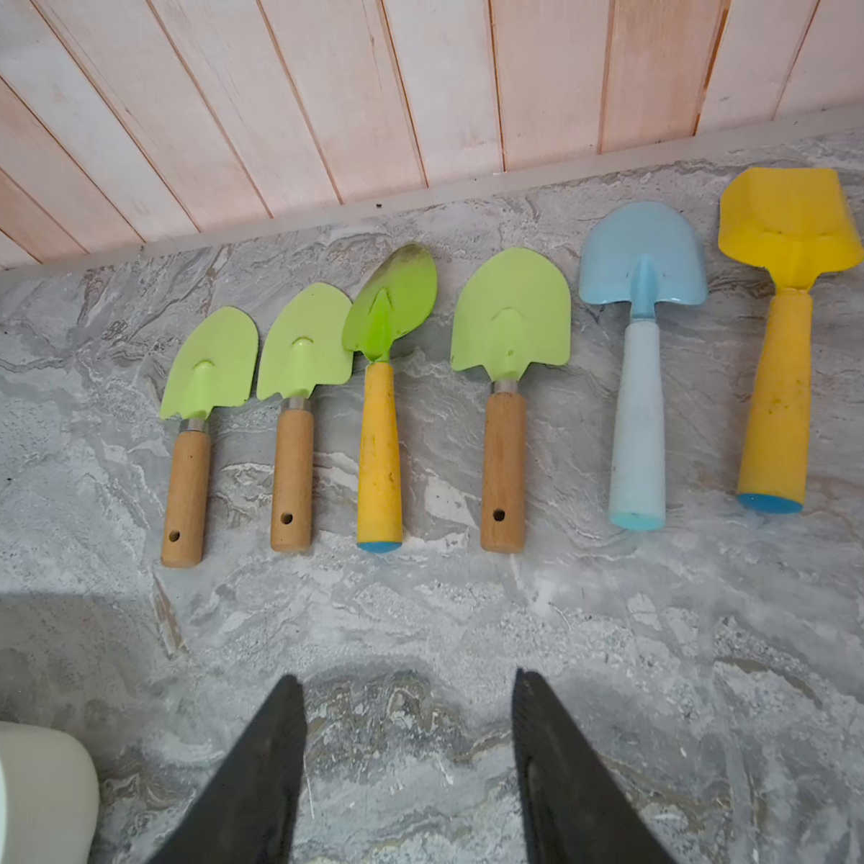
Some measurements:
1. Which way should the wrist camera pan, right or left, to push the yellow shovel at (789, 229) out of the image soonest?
left
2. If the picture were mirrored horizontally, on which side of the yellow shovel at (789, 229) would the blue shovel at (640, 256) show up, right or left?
right
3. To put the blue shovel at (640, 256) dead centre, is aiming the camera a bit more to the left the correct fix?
no
